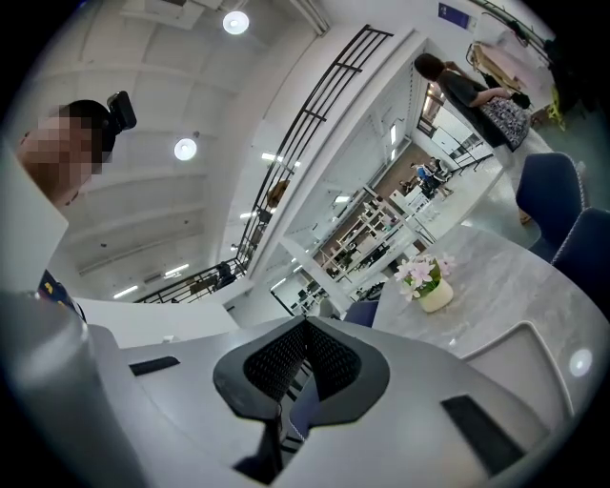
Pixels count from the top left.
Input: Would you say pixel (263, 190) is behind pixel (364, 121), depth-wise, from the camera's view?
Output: Yep.
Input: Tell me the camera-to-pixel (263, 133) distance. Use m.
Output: 3.45
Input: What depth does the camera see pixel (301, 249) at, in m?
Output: 3.39
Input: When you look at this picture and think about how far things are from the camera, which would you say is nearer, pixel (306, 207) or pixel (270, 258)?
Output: pixel (306, 207)
